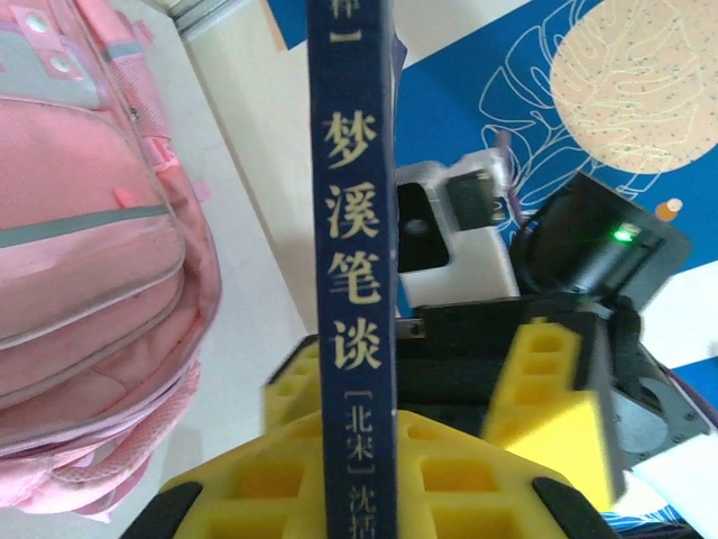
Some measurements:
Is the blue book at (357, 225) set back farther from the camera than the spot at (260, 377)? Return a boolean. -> False
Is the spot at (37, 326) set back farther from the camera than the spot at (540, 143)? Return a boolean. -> False
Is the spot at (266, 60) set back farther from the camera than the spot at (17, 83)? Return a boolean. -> True
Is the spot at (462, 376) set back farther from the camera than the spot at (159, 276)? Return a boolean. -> False
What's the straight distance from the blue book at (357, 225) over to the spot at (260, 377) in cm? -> Close to 50.0 cm.
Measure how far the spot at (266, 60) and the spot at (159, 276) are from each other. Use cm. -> Just about 49.9 cm.
